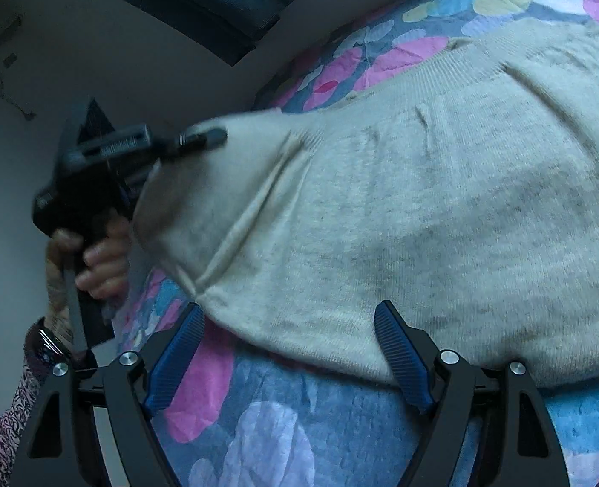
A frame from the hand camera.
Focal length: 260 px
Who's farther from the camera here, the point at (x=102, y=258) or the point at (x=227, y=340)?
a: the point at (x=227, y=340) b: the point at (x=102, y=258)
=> a: the point at (x=227, y=340)
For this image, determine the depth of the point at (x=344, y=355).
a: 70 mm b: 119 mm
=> b: 119 mm
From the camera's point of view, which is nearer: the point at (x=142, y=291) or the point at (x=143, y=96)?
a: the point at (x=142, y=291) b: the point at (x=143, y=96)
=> a: the point at (x=142, y=291)
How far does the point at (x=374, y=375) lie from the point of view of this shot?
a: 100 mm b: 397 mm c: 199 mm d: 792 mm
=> a: 100 mm
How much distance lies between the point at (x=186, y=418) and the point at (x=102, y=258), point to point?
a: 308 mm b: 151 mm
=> b: 151 mm
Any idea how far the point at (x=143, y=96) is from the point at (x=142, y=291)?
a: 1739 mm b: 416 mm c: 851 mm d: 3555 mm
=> c: 851 mm
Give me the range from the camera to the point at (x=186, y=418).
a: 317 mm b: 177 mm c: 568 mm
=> b: 177 mm
